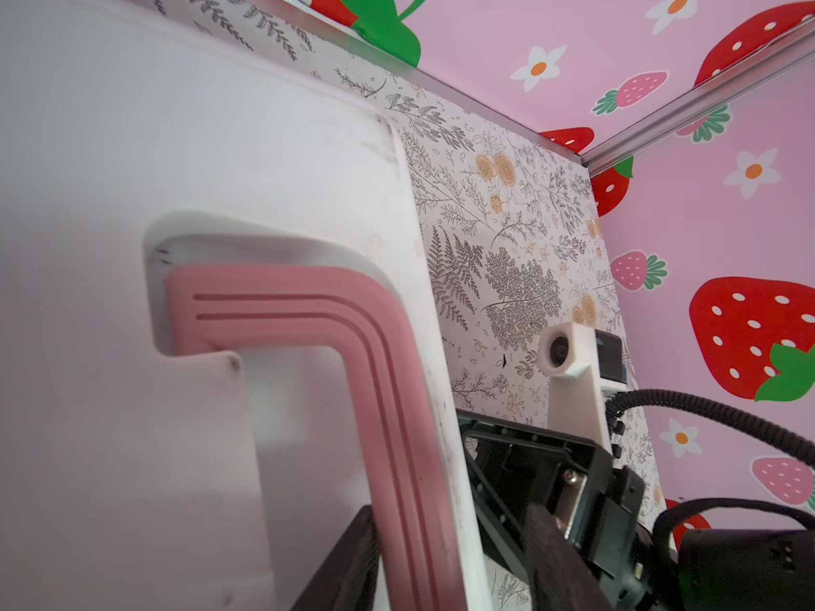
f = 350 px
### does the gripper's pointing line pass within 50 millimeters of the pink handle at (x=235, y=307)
No

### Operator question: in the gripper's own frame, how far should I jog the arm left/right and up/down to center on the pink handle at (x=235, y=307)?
Move the gripper 0.049 meters left and 0.056 meters up.

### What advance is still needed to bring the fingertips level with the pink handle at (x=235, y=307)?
About 0.012 meters, forward only.

